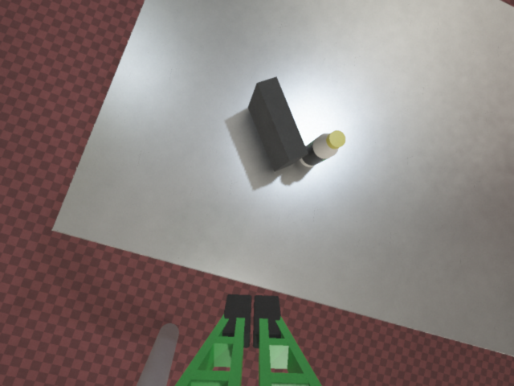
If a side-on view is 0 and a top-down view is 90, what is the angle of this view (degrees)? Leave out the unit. 78
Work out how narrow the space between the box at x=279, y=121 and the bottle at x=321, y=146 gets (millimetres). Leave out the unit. 24
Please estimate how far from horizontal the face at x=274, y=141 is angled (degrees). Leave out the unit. 90
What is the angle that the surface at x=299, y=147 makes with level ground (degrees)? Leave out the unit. 0
